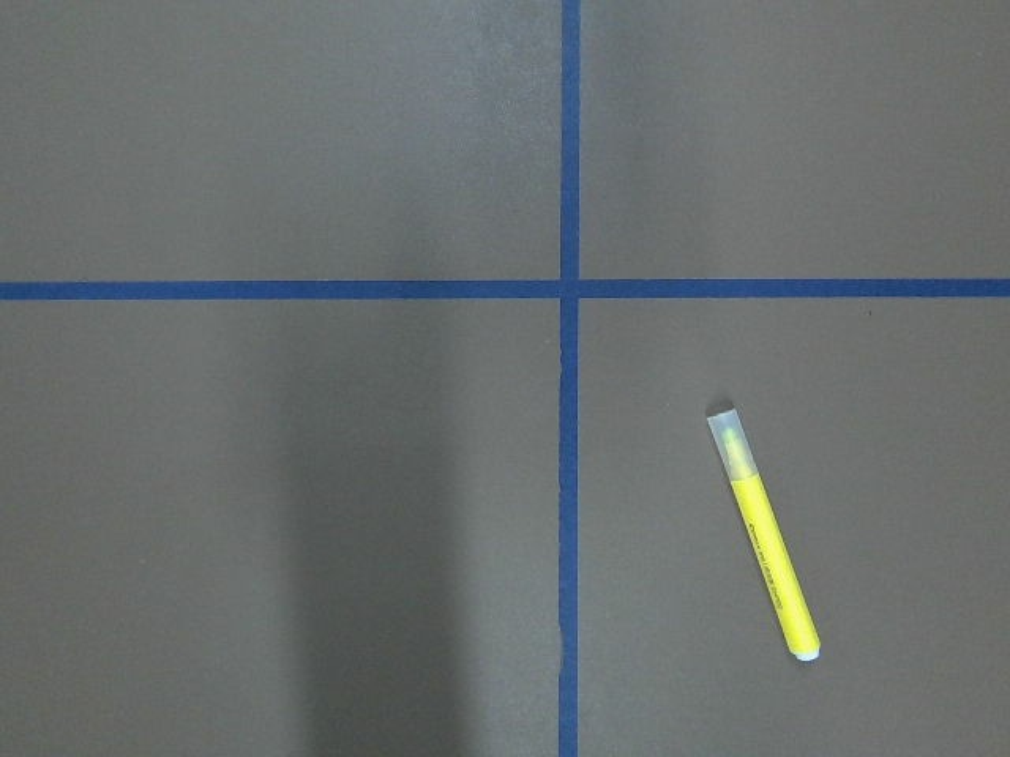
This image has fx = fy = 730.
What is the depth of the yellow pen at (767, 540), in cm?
37.3
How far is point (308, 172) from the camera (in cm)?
40.2
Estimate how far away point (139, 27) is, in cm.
40.8
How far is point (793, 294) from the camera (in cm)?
39.0
